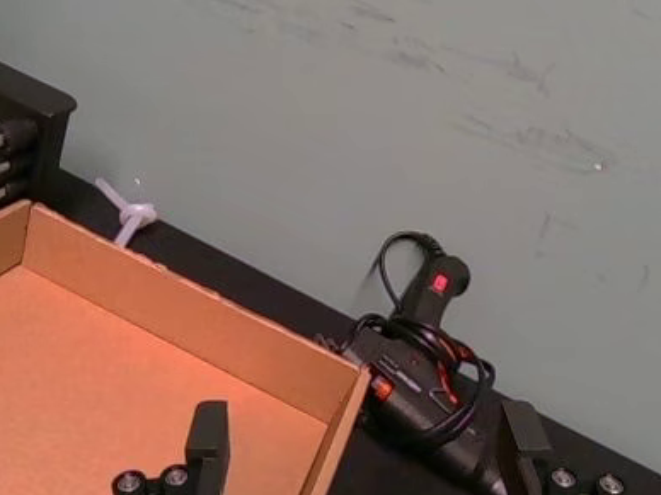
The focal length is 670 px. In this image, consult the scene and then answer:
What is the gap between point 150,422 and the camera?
12.03 inches

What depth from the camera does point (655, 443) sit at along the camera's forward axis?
0.41 meters

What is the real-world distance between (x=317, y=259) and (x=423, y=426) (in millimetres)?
144

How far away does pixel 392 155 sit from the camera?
0.40m

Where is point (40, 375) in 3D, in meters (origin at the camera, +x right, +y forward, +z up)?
(-0.131, 0.307, -0.058)

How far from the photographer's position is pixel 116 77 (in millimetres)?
436

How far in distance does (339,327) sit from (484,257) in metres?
0.10

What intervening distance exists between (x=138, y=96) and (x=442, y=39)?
0.20m

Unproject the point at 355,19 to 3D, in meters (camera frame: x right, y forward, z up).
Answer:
(0.014, 0.373, 0.129)

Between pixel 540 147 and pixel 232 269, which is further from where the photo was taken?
pixel 232 269

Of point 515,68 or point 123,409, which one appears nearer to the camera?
point 123,409

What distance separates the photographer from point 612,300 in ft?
1.28

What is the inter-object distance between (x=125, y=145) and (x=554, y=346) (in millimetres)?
308

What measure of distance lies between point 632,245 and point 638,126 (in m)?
0.07

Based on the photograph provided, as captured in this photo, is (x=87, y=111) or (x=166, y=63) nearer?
(x=166, y=63)

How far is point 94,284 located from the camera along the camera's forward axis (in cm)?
35.6

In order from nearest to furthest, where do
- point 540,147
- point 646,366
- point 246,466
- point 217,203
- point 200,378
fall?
point 246,466
point 200,378
point 540,147
point 646,366
point 217,203

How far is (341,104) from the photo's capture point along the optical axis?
0.39m

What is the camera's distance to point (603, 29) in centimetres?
33.7

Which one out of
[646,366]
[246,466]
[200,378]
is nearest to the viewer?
[246,466]

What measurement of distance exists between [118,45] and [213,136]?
0.09m

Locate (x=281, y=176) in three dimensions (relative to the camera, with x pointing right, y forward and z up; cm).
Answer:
(-3.1, 42.4, 4.6)

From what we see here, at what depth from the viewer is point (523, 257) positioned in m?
0.40
